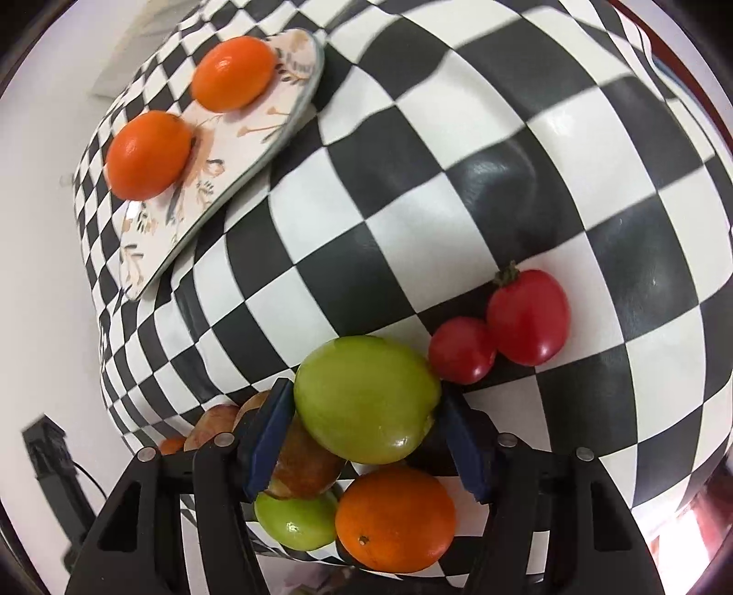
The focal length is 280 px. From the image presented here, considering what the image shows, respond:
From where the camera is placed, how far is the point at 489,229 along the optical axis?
0.278ft

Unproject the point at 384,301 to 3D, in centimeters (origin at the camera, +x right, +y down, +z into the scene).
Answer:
(0.8, -0.4, 11.0)

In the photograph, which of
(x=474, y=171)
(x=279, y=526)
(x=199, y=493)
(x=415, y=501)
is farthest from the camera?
(x=279, y=526)

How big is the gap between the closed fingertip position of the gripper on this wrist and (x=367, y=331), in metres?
0.03

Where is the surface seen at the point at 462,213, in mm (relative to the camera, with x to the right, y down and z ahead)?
(33, -33, 87)

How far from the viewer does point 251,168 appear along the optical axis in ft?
0.39

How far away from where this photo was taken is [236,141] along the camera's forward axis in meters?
0.15

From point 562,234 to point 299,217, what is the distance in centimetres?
10.3

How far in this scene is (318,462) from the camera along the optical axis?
0.11 m

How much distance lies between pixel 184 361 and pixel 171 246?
0.09 m

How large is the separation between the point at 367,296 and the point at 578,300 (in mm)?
79

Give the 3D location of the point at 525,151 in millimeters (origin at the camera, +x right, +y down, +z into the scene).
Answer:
(51, -50, 68)

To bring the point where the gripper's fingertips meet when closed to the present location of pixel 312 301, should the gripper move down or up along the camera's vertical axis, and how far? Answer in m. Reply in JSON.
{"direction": "up", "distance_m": 0.040}

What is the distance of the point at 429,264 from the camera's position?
0.321ft

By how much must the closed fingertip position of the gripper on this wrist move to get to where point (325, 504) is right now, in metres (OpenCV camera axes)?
(-0.024, 0.081, 0.011)

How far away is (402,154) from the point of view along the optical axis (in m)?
0.09

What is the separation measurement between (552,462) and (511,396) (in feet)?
0.13

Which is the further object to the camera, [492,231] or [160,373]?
[160,373]

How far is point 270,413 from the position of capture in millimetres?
88

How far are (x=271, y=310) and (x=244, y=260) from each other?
29 millimetres

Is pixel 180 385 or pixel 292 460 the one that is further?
pixel 180 385

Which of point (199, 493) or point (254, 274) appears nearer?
point (199, 493)

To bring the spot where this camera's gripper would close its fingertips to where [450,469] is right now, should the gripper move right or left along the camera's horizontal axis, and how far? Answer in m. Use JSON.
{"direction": "right", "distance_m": 0.041}

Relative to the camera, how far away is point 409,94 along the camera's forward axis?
0.08m

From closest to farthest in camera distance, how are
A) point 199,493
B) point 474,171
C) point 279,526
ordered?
point 199,493 < point 474,171 < point 279,526

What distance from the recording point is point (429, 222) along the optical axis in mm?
92

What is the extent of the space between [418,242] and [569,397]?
83 millimetres
